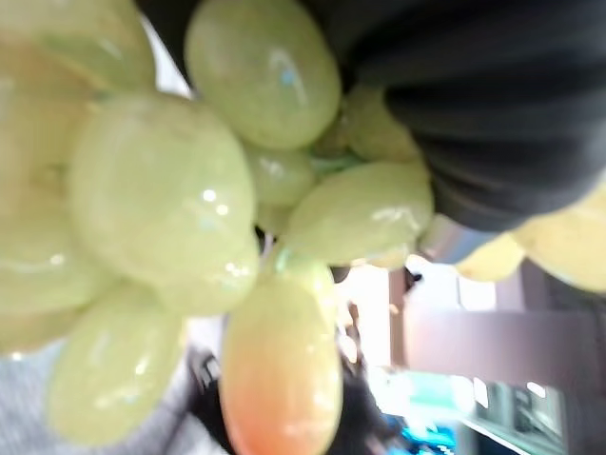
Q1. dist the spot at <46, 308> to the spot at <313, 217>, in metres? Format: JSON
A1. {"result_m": 0.068}

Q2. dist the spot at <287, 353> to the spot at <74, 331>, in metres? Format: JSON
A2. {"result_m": 0.046}

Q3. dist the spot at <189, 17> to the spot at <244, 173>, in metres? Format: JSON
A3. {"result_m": 0.033}

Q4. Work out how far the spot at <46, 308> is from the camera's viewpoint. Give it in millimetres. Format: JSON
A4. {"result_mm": 67}

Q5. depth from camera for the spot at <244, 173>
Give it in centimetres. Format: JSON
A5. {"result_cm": 7.7}

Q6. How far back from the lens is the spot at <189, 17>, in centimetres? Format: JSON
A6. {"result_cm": 6.5}

